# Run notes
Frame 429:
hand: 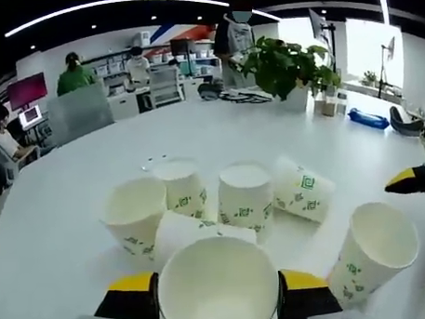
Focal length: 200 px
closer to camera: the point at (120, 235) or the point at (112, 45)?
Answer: the point at (120, 235)
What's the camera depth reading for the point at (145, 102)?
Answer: 2.86 meters
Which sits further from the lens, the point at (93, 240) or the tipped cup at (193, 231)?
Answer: the point at (93, 240)
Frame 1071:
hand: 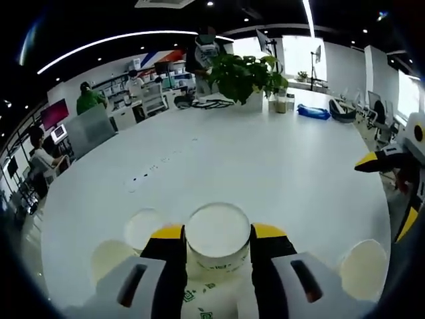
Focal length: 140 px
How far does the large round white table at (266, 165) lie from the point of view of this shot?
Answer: 0.31 meters
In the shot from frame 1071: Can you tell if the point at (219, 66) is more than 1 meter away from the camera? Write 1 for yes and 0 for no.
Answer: 0
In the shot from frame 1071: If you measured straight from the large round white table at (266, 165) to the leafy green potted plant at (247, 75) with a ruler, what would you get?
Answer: 0.39 meters
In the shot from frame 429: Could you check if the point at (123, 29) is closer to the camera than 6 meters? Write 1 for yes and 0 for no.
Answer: 1
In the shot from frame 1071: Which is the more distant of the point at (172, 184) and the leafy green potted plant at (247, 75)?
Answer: the leafy green potted plant at (247, 75)
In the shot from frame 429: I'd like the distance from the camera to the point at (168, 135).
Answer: 0.58 meters
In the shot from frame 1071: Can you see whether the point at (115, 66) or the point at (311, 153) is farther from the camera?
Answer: the point at (115, 66)
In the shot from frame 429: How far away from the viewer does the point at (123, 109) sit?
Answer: 2.43 meters
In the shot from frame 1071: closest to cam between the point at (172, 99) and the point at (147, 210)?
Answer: the point at (147, 210)
